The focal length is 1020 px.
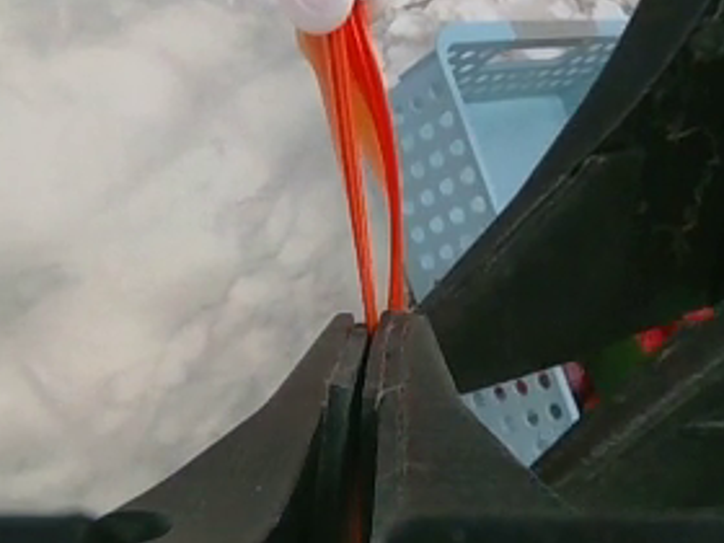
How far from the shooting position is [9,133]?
1.386 feet

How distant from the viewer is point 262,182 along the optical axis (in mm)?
497

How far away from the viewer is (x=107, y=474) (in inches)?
16.07

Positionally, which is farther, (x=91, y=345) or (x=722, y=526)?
(x=91, y=345)

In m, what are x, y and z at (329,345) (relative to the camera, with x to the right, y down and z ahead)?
(-0.004, 0.009, 0.130)

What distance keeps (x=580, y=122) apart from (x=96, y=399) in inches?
11.03

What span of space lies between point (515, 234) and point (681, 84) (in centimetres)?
4.1

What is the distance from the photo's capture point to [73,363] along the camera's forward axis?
41.2 centimetres

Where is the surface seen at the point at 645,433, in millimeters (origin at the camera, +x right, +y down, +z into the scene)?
(43, 24, 151)

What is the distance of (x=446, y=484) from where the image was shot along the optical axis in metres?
0.085

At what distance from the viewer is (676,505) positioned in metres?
0.162

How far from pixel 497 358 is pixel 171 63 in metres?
0.331

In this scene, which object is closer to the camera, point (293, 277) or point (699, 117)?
point (699, 117)

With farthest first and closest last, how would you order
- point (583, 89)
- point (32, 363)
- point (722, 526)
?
point (583, 89)
point (32, 363)
point (722, 526)

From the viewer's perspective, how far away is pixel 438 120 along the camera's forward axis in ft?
1.614

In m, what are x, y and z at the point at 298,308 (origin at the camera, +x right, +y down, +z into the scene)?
(-0.030, 0.017, 0.488)

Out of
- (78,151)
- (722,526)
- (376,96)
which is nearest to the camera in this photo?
(722,526)

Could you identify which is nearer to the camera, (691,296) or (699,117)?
(699,117)

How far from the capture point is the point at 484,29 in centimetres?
50.7

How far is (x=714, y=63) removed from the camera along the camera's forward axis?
18.2cm

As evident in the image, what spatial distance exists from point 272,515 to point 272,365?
0.396 m

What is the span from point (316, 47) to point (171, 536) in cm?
7.9

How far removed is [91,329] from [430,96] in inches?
7.63
